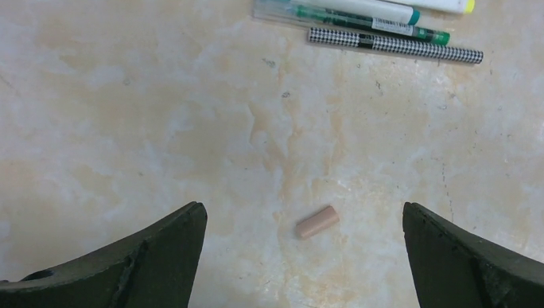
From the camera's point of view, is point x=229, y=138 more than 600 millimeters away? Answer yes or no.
no
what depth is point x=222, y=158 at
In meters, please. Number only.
0.248
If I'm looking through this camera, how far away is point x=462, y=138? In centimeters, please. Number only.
25.0
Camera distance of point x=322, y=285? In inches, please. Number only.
9.9
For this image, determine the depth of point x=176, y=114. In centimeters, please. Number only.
24.7
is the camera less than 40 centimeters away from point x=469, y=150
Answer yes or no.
yes
